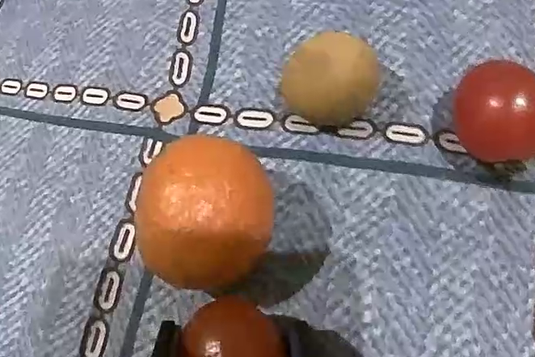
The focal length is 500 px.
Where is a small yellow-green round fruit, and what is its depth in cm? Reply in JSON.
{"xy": [331, 78], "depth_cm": 13.2}
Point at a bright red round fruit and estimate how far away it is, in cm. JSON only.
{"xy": [502, 108], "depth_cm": 11.3}
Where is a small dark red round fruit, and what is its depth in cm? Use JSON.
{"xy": [233, 356], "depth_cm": 10.9}
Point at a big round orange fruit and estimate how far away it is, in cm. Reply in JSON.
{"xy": [204, 223], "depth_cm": 11.6}
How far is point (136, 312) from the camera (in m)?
0.146
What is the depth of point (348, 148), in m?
0.145
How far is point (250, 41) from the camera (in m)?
0.166
